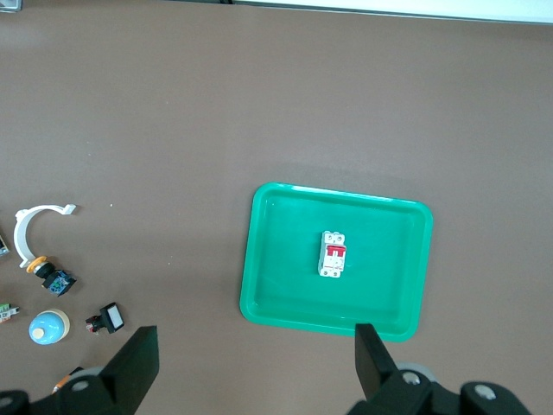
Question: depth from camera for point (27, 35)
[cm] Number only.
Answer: 63.5

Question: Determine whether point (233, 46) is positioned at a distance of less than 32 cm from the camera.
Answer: no

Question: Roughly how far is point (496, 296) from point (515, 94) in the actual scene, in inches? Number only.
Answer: 15.2

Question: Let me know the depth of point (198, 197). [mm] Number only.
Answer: 640

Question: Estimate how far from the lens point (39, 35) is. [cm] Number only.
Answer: 63.4

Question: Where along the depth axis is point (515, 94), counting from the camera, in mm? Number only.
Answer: 625

